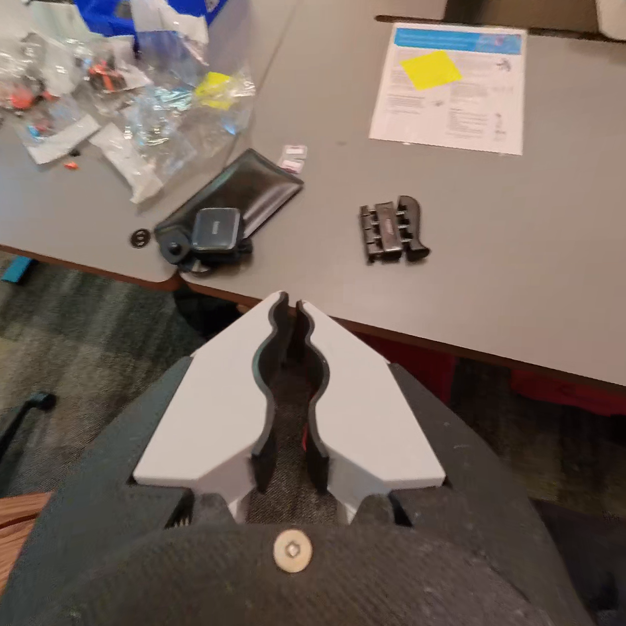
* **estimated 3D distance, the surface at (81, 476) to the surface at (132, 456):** 10 millimeters
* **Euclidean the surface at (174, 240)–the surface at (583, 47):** 723 millimeters
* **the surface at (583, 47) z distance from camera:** 574 millimeters
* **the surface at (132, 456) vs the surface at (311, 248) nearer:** The surface at (132, 456)
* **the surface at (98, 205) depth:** 508 millimeters
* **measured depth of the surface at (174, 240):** 428 millimeters
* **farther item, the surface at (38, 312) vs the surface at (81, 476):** The surface at (38, 312)
